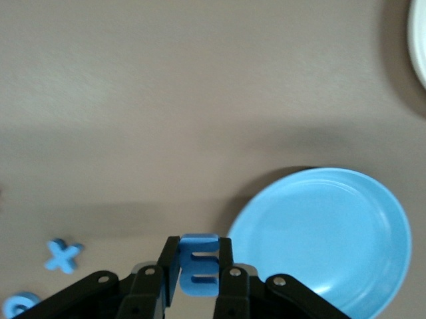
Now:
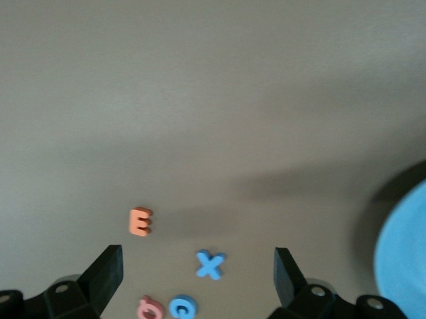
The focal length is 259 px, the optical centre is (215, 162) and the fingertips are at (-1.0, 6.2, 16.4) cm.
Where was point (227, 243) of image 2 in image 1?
[86, 235]
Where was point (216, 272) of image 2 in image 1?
[69, 265]
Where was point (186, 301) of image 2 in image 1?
[26, 299]
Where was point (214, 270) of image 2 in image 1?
[67, 263]
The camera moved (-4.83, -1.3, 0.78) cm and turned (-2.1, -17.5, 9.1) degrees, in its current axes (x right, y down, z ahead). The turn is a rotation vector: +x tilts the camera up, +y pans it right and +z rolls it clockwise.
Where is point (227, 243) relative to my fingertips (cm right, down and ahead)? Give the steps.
Same point in image 1: (86, 235)
Lens distortion: small
With the camera's turn undone = (86, 235) rotated by (2.1, 17.5, -9.1) degrees = (185, 231)
Shift in x = 185 - 227 = -42 px
Pixels from centre = 185 - 215 = -30 px
Depth = (focal length · move right - pixels from centre · move ahead) / shift = (259 · (-4.83) - (-30) · 0.78) / (-42) = (-1250.97 - (-23.4)) / (-42) = -1227.57 / (-42) = 29.2 cm
Right of the camera = (x - centre x) · depth / focal length = (227 - 215) · 29.2 / 259 = 1.4 cm
Down from the camera = (y - centre y) · depth / focal length = (243 - 162) · 29.2 / 259 = 9.1 cm
Offset = (right, down, depth) - fingertips = (1.4, 9.1, 29.2) - (-1.0, 6.2, 16.4) = (2.4, 2.9, 12.8) cm
Would closing now pinch that exact spot? no
